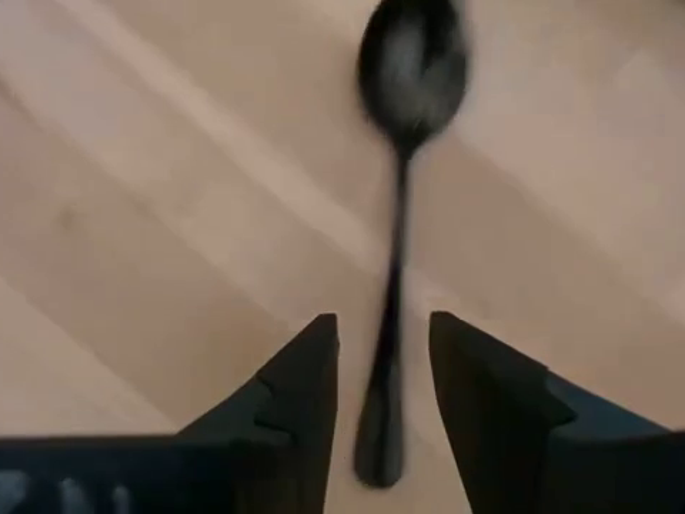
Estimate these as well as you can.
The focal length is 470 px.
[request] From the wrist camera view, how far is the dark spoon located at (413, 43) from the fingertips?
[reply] About 10.7 cm straight-line.
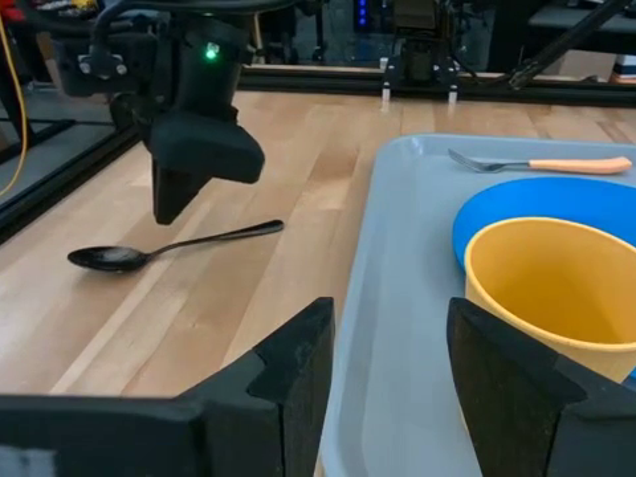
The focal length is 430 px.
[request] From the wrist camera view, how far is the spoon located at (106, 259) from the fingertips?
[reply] About 30.3 cm straight-line.
